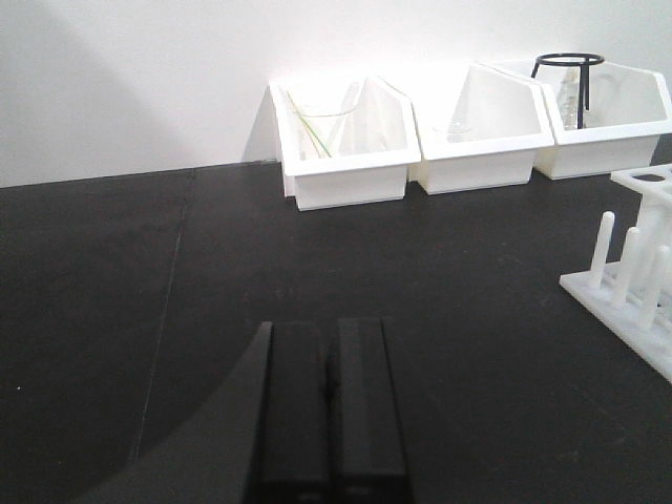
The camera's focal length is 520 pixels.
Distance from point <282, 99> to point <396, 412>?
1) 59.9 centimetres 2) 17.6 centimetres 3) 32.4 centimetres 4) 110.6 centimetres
1
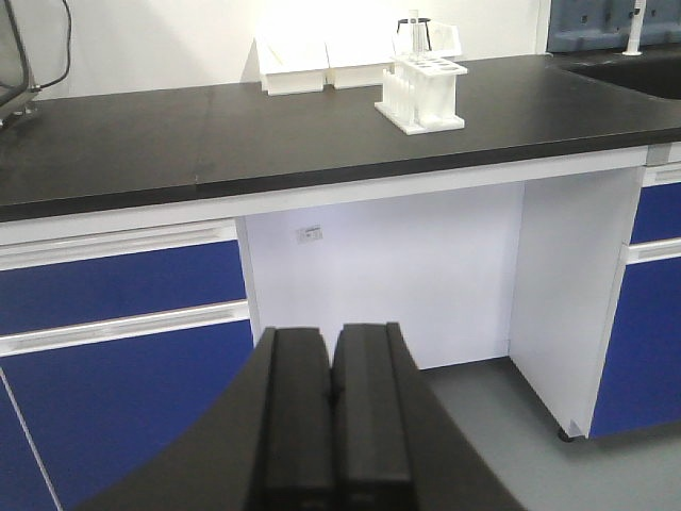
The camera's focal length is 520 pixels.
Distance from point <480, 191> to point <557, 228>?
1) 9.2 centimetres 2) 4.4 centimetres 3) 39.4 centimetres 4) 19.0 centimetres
4
